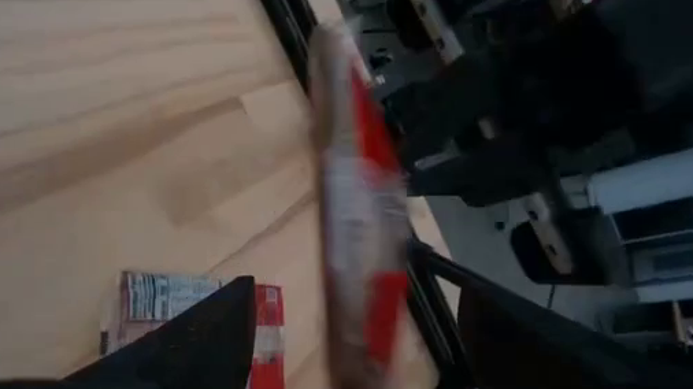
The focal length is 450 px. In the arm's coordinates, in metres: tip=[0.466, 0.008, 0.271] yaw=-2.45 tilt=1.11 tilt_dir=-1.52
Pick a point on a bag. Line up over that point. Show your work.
Bag: at (354, 245)
Spot straight below the gripper: (339, 303)
Offset right in the image ≈ 0.001 m
Offset up in the image ≈ 0.015 m
Image right, in the arm's axes = (cos(yaw), sin(yaw)) = (cos(-2.45), sin(-2.45)) = (-0.770, -0.638)
Image up, in the arm's axes = (-sin(yaw), cos(yaw)) = (0.638, -0.770)
Move = offset right × image right + offset up × image up = 0.001 × (-0.770, -0.638) + 0.015 × (0.638, -0.770) = (0.009, -0.012) m
New position = tip + move = (0.466, 0.008) + (0.009, -0.012) = (0.475, -0.004) m
Distance to move = √(0.009² + (-0.012)²) = 0.015 m
Lined up before the move (within 0.02 m)? 0.015 < 0.02, so yes
